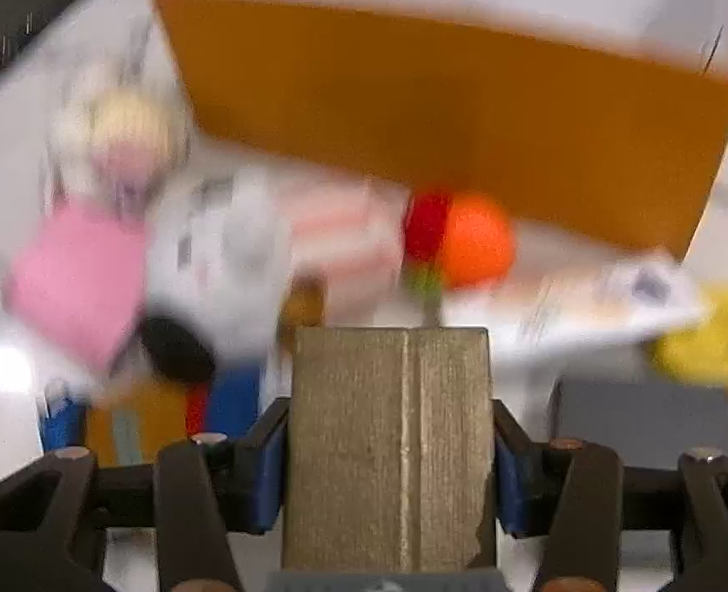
Estimate the distance from the camera to the tan-gold box at pixel (392, 437).
=> Maybe 0.12 meters.
Would you say the grey box at pixel (645, 419) is behind the open orange box at pixel (468, 76), depth-wise, from the camera's view? Reply YES or NO.
=> NO
How far is the yellow cloth at pixel (713, 344) to the tan-gold box at pixel (392, 437)?
=> Around 0.19 meters.
So how far away from us is the white tube at pixel (603, 302) in this picture?
=> Close to 0.25 meters.
